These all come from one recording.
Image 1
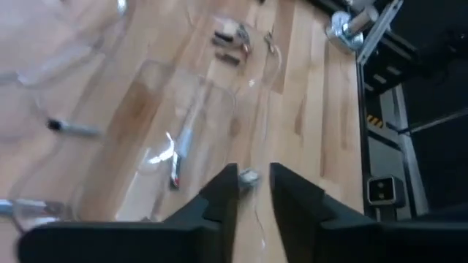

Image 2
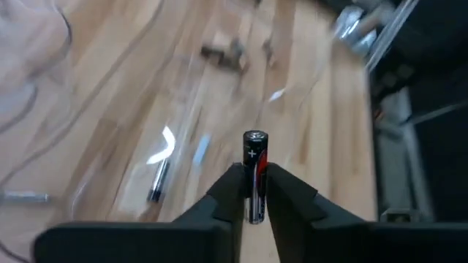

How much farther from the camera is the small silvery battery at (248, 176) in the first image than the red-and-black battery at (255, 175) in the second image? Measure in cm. 22 centimeters
